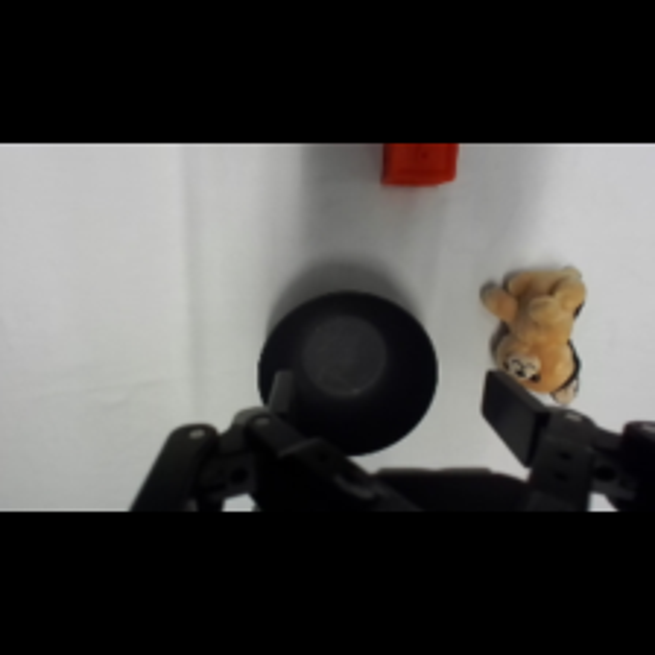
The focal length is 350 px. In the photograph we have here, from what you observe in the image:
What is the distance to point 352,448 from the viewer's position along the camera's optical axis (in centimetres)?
38.4

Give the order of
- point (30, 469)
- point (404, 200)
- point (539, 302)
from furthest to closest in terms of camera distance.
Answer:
1. point (30, 469)
2. point (404, 200)
3. point (539, 302)

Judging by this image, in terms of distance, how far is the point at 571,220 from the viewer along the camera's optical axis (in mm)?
364

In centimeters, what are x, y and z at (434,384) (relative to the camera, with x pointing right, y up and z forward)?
(10.3, -5.2, 34.7)

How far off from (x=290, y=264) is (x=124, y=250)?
175 mm

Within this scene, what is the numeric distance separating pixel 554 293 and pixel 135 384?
0.455 m

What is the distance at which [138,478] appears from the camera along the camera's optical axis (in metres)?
0.452

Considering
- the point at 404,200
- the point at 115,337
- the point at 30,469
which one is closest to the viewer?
the point at 404,200

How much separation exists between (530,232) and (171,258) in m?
0.377

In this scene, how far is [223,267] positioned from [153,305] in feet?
0.296

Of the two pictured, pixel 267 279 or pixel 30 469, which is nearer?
pixel 267 279

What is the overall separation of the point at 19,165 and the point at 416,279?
0.414 meters

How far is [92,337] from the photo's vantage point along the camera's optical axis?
1.303 feet

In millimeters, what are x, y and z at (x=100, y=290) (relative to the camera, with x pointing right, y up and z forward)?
(-246, 44, 382)

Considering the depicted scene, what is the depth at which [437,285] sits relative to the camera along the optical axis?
15.03 inches

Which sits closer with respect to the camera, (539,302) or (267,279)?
(539,302)

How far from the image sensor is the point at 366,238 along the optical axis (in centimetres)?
36.8

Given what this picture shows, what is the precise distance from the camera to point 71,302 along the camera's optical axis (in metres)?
0.386

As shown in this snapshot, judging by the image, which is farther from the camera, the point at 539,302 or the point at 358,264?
the point at 358,264

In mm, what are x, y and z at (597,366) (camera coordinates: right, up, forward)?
(312, -41, 410)

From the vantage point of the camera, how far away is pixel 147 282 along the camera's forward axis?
1.247ft

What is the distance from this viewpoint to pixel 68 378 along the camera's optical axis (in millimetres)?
412

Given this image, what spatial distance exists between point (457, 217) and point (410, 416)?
0.694ft
